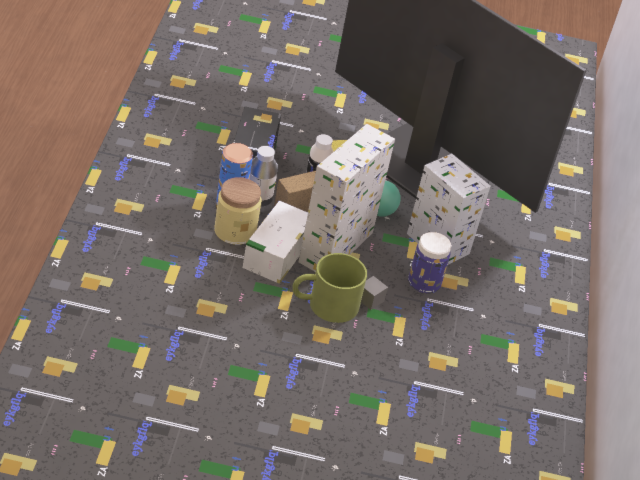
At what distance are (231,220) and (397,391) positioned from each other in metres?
0.423

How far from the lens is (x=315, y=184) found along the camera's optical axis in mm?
2259

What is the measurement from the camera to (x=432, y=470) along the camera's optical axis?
208.9 centimetres

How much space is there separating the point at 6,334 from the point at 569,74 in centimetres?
168.6

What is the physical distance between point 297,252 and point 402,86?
423 mm

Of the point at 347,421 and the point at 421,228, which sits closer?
the point at 347,421

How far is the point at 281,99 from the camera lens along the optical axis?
272.5cm

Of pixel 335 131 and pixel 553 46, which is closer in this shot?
pixel 335 131

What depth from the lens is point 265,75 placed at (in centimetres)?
277.6

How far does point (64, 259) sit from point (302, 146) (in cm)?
55.6

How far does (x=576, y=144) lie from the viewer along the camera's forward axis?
9.063ft

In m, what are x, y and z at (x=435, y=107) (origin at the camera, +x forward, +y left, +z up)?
(2.498, -0.213, 0.244)

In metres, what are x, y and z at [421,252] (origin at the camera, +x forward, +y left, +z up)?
(2.325, -0.174, -0.021)

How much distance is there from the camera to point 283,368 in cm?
219.7

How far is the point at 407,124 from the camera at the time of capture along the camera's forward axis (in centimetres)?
271.0

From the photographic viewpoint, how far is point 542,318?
2373 millimetres

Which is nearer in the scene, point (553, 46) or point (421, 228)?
point (421, 228)
